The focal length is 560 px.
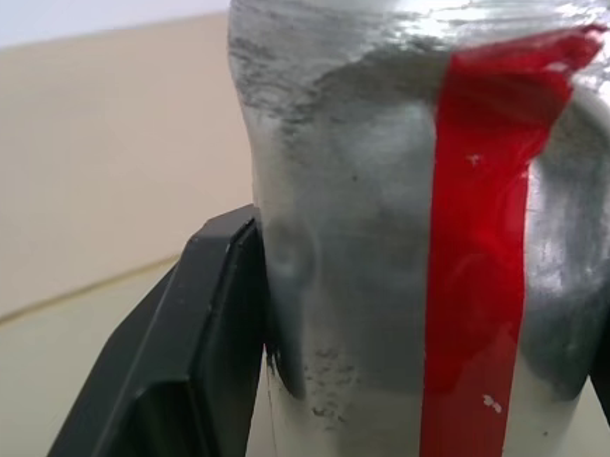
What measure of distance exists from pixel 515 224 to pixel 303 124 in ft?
0.082

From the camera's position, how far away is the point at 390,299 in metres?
0.062

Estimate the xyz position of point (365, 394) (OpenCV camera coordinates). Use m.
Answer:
(0.008, 0.021, 0.071)

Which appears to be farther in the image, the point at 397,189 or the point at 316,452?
the point at 316,452

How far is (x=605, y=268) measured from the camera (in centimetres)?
6.4

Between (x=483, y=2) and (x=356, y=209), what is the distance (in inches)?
0.98

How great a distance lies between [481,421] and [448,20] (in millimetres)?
50

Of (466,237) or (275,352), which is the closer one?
(466,237)

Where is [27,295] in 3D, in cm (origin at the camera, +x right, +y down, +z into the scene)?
(-9.5, 2.3, 20.3)

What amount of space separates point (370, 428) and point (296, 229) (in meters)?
0.029

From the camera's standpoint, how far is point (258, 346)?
0.085 metres

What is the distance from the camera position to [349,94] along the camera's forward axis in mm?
56

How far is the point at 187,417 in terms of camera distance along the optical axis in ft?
0.210

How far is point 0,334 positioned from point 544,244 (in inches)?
7.09

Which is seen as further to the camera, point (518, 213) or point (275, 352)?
point (275, 352)

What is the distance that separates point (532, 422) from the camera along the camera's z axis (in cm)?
7.3

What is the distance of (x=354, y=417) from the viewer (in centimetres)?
7.4

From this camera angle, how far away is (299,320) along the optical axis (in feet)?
0.235

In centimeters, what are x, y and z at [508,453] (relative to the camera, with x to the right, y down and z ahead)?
(2.8, 3.1, 7.5)

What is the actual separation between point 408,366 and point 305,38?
4.0 cm

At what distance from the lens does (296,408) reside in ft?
0.265
